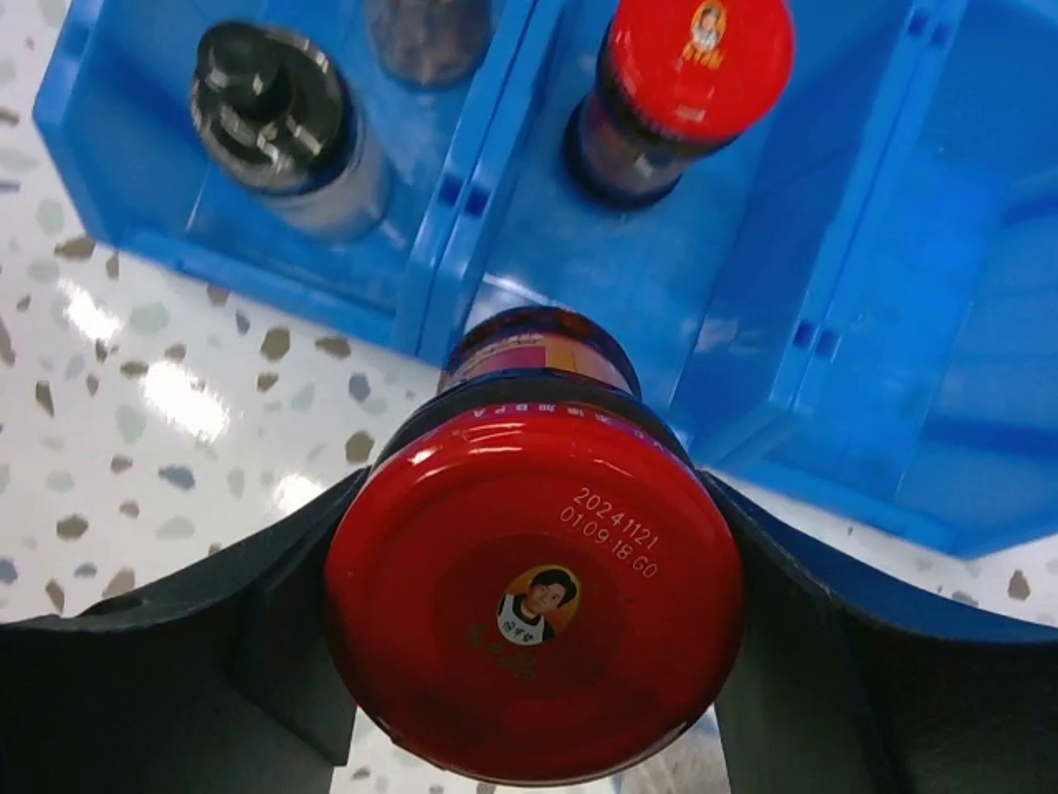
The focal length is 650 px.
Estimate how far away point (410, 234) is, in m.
0.35
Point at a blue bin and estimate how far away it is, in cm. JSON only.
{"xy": [144, 186], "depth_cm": 28.9}
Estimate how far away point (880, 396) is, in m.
0.39
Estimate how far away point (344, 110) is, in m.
0.24
